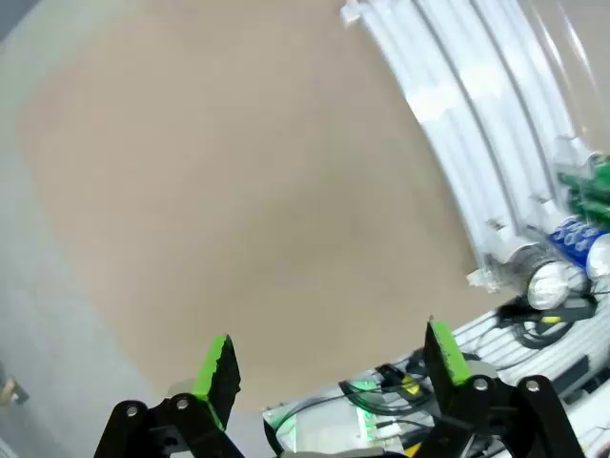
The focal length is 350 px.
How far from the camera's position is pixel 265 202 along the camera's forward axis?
1.297 ft

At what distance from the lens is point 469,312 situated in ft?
1.41

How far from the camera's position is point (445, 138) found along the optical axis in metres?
0.37

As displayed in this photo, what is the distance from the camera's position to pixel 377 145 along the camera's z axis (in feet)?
1.24

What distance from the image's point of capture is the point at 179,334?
1.458 feet

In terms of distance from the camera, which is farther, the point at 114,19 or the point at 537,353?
the point at 537,353

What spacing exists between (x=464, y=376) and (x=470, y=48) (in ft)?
1.25

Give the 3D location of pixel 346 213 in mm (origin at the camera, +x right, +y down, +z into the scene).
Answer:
(49, -24, 397)

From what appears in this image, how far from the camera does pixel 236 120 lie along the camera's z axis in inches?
14.67

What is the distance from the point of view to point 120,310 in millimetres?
439

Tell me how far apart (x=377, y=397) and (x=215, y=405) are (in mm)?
585

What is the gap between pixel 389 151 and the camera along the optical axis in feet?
1.24

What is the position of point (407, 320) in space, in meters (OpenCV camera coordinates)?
(0.136, 0.113, 0.431)

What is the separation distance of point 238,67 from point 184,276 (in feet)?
0.86

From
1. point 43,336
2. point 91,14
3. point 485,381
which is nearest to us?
point 485,381

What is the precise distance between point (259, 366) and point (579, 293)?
0.68 m

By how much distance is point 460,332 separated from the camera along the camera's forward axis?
596 millimetres

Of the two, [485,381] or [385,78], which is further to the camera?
[385,78]

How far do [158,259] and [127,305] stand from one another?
9.5cm

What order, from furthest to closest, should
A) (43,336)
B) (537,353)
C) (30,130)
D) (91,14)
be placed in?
(43,336) > (537,353) > (30,130) > (91,14)

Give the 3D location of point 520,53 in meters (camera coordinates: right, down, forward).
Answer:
(0.275, -0.228, 0.334)

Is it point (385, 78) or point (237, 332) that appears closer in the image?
point (385, 78)

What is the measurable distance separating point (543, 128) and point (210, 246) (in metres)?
0.45
